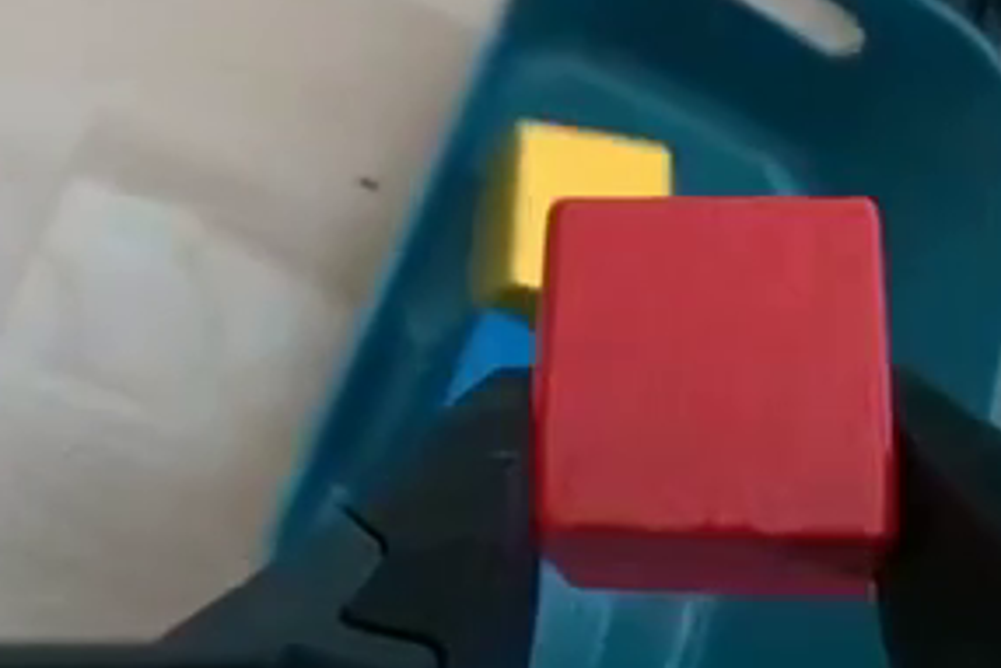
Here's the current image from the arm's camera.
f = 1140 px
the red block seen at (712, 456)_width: 2.8 centimetres
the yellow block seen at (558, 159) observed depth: 20.2 centimetres
